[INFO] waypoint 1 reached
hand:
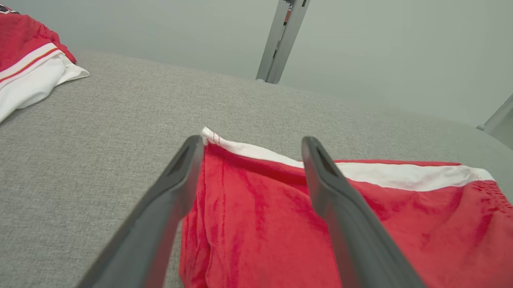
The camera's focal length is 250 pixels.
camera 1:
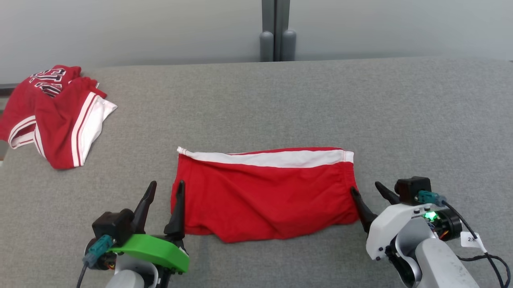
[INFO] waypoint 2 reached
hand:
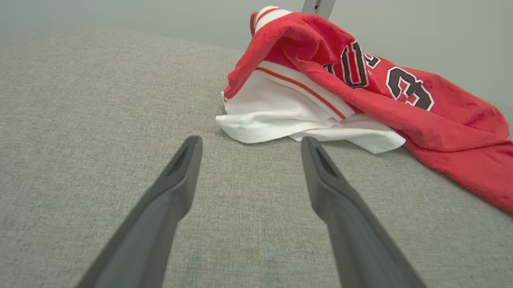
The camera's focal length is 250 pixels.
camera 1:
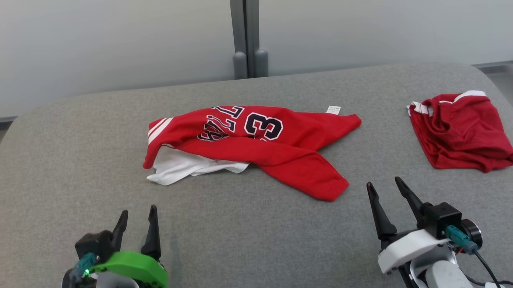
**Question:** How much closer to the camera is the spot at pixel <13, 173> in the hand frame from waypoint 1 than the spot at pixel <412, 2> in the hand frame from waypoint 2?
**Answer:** 0.457 m

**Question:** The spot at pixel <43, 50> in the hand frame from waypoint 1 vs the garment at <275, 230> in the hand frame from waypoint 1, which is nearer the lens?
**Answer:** the garment at <275, 230> in the hand frame from waypoint 1

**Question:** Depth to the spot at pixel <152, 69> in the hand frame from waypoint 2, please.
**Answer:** 0.285 m

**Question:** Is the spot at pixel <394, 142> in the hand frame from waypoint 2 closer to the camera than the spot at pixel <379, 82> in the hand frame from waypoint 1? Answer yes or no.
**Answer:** yes

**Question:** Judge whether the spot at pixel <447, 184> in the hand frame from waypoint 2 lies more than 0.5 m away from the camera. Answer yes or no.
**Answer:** no

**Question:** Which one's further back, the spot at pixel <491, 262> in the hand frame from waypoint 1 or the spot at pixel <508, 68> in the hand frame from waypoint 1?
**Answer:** the spot at pixel <508, 68> in the hand frame from waypoint 1

